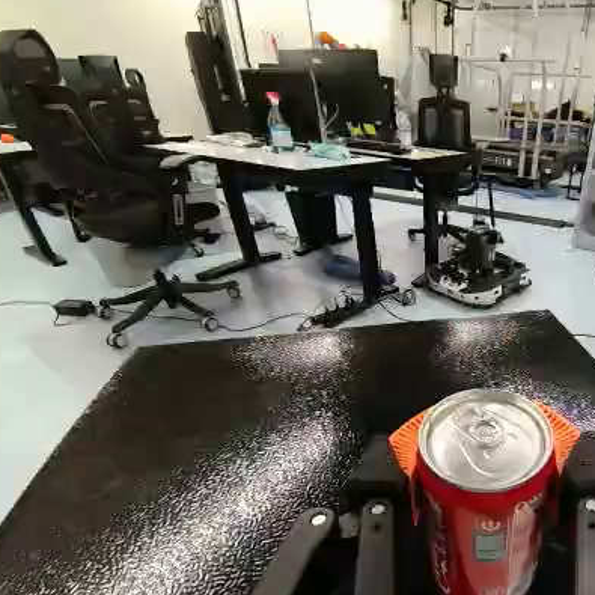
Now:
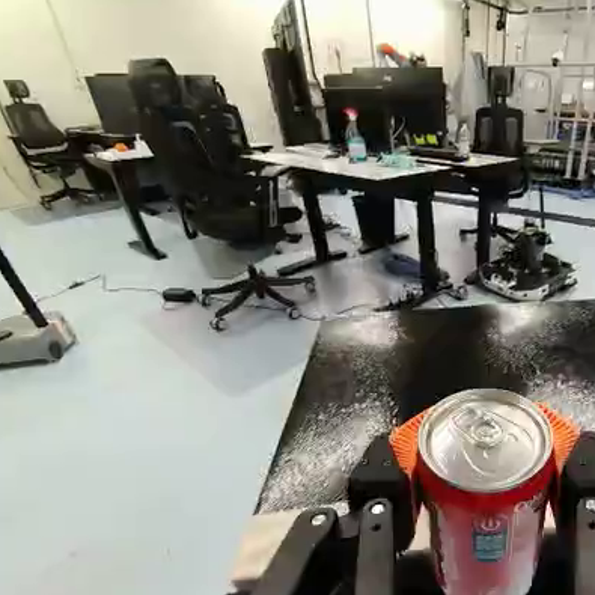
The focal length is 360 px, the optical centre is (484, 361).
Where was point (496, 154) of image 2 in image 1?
[441, 148]
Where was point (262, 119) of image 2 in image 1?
[183, 108]
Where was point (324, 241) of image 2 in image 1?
[253, 242]
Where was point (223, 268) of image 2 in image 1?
[130, 275]
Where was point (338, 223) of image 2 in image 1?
[273, 222]
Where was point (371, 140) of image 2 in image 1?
[298, 129]
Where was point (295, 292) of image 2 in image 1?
[215, 300]
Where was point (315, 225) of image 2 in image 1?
[240, 223]
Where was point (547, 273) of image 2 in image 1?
[500, 274]
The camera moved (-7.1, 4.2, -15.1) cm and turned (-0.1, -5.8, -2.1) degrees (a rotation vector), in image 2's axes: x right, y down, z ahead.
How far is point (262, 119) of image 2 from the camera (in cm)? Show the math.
Same point in image 1: (183, 108)
Lens distortion: too large to triangulate
Depth ≈ 517.1 cm
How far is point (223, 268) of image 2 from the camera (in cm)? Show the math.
Same point in image 1: (130, 275)
Lens distortion: too large to triangulate
Depth ≈ 238.7 cm
